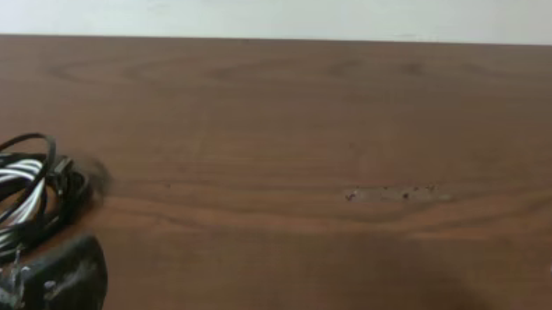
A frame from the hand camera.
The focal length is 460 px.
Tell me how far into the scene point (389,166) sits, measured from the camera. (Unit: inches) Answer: Maybe 15.0 in.
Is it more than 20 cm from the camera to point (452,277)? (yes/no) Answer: yes
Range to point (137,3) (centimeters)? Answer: Approximately 60.5 cm.
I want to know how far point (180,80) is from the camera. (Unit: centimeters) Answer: It's 52.6 cm away.
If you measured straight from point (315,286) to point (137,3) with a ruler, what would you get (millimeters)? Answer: ~471 mm
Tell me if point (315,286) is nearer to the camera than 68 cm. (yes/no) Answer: yes
